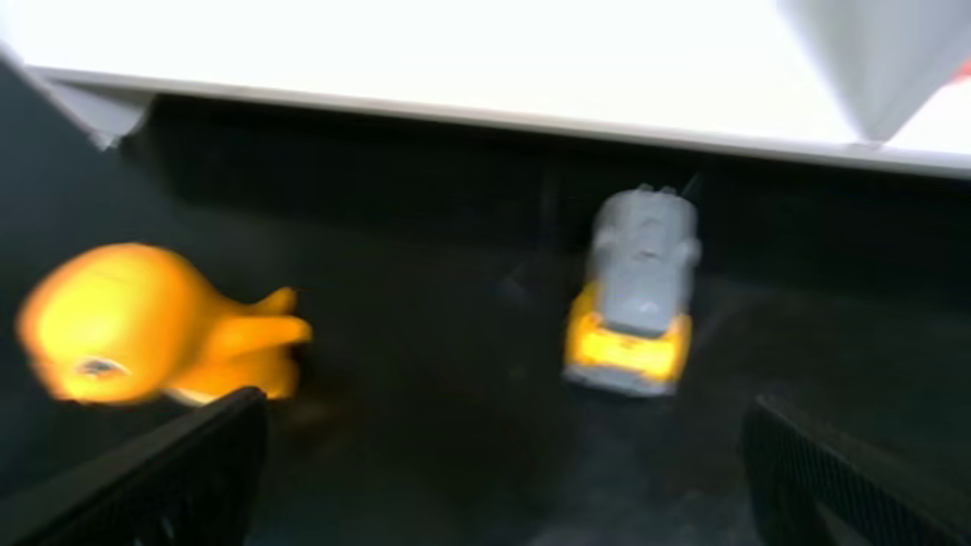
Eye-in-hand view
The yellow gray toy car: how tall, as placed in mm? 73mm.
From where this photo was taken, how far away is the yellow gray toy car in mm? 248mm.
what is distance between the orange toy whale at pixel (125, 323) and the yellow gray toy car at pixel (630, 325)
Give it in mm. 227mm.
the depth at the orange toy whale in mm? 199mm.
